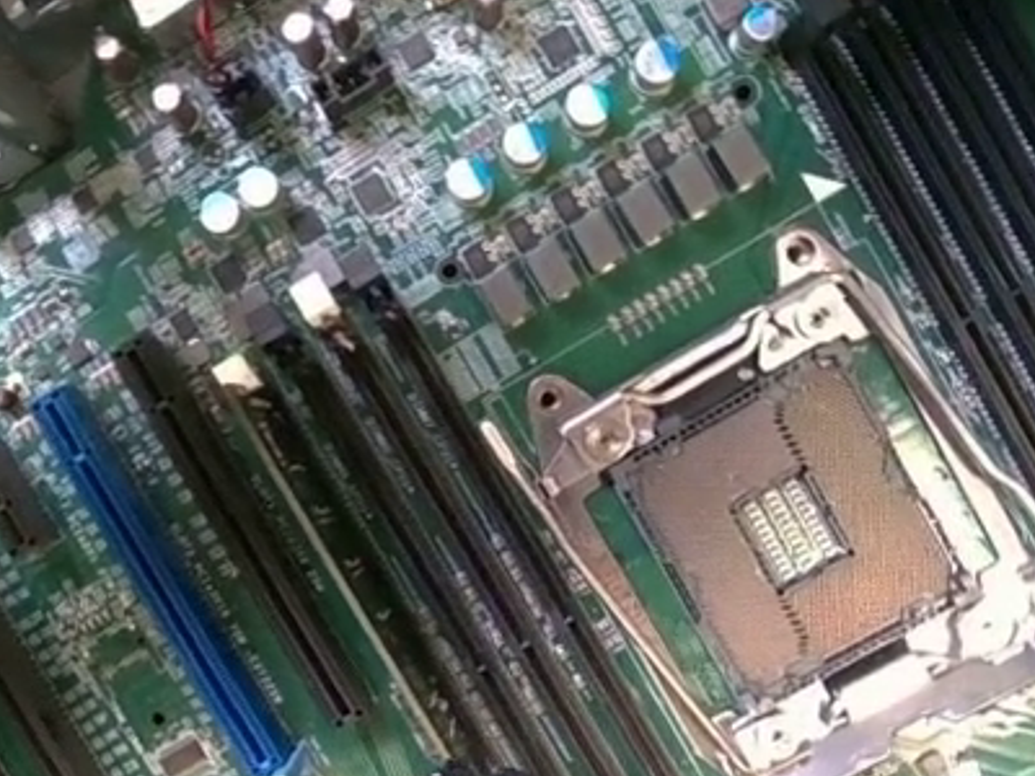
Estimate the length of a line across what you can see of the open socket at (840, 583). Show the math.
Physical span ≈ 8.4 cm
Endpoints: (685, 350), (927, 714)
Span in pixels = sqrt((927 - 685)^2 + (714 - 350)^2) = 437 px
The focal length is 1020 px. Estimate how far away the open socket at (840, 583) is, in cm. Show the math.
Depth = focal length * physical span / span in pixels = 1020 * 8.4 / 437 = 19.6 cm
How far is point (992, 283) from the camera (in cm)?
19.2
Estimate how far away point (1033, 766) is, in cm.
20.4
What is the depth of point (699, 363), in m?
0.20
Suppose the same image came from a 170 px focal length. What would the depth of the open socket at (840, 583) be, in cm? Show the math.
Depth = focal length * physical span / span in pixels = 170 * 8.4 / 437 = 3.3 cm
